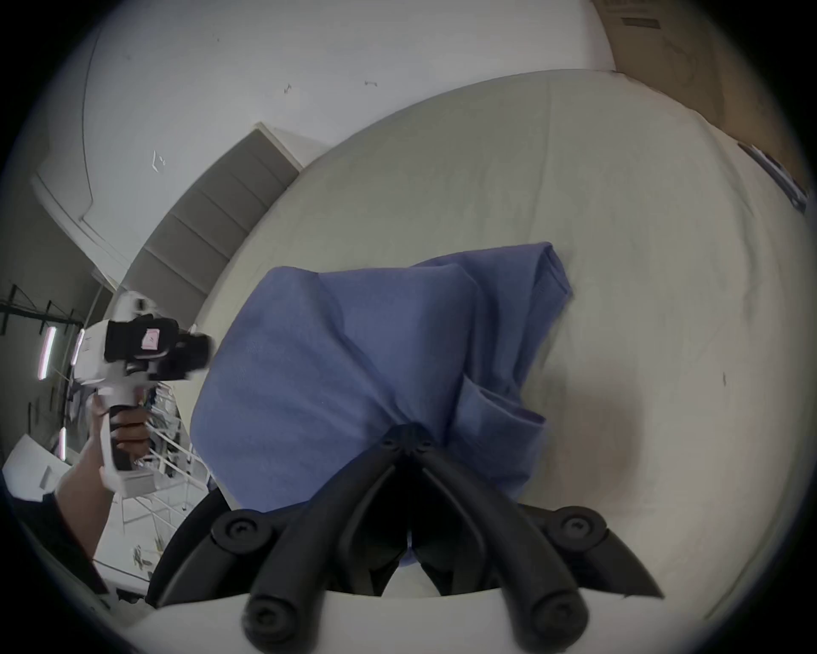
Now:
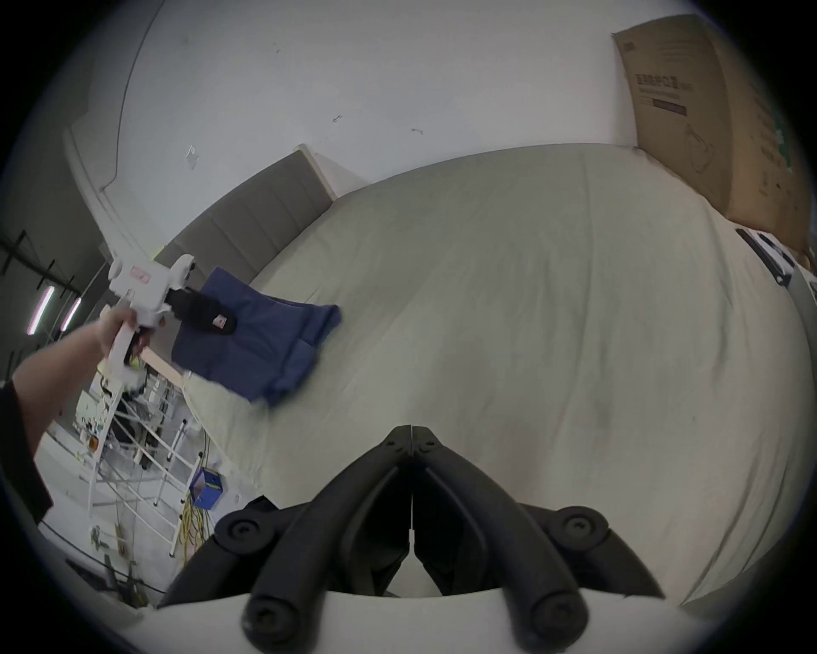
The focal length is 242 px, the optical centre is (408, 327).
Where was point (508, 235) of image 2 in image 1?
[444, 156]
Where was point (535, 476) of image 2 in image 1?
hidden
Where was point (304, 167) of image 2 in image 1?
[264, 145]
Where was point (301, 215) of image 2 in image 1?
[268, 192]
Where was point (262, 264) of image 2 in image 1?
[232, 250]
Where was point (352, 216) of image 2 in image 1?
[308, 181]
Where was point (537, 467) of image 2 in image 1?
hidden
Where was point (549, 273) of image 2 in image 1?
[487, 183]
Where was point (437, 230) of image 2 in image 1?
[373, 172]
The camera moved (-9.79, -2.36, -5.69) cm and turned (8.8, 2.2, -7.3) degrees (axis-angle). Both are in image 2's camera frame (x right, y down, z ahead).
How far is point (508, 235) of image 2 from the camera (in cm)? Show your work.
Match in image 1: (444, 156)
Lens distortion: too large to triangulate
Estimated depth ≈ 34.6 cm
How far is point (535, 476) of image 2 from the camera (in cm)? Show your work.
Match in image 1: hidden, so can't triangulate
Estimated depth ≈ 14.5 cm
